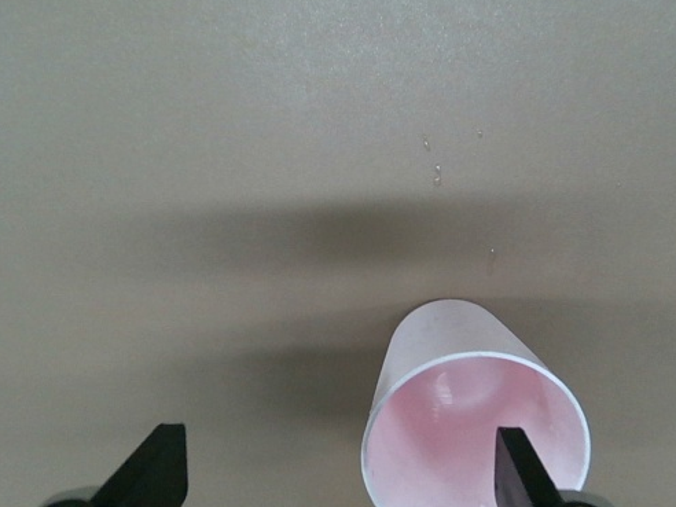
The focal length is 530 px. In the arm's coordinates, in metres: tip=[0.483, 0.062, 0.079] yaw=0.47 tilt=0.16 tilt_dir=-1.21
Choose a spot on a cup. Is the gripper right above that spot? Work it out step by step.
Cup: at (459, 377)
Where the gripper would land: (357, 325)
Error right in the image ≈ 0.048 m
Error up in the image ≈ -0.025 m
Image right, in the arm's axes = (cos(yaw), sin(yaw)) = (cos(0.47), sin(0.47)) = (0.892, 0.453)
Image up, in the arm's axes = (-sin(yaw), cos(yaw)) = (-0.453, 0.892)
Move = error right × image right + error up × image up = 0.048 × (0.892, 0.453) + (-0.025) × (-0.453, 0.892) = (0.054, -0.001) m
New position = tip + move = (0.483, 0.062) + (0.054, -0.001) = (0.537, 0.061) m
Length of the move = √(0.054² + (-0.001)²) = 0.054 m
Lined up (within 0.02 m)? 0.054 ≥ 0.02, so no
